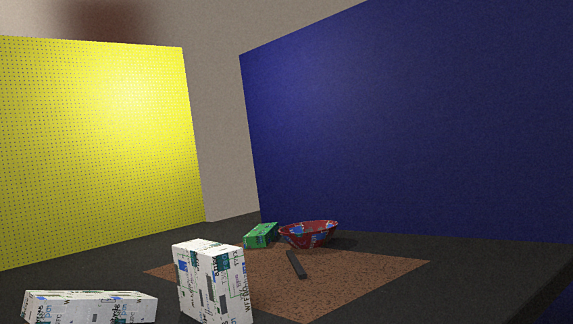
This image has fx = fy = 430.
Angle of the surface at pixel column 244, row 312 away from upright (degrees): 0
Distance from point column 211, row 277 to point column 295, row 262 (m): 0.256
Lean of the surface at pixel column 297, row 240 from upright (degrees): 35
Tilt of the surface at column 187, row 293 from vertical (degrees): 0
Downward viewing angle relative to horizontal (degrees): 2
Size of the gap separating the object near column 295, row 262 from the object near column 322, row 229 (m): 0.020
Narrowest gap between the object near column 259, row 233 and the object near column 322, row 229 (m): 0.036
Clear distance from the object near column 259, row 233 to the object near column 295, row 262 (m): 0.095
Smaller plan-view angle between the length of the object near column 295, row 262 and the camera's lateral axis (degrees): 83
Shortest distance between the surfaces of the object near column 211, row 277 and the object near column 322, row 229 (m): 0.256
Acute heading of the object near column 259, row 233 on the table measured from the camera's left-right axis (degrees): 80
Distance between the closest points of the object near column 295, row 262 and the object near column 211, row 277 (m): 0.133
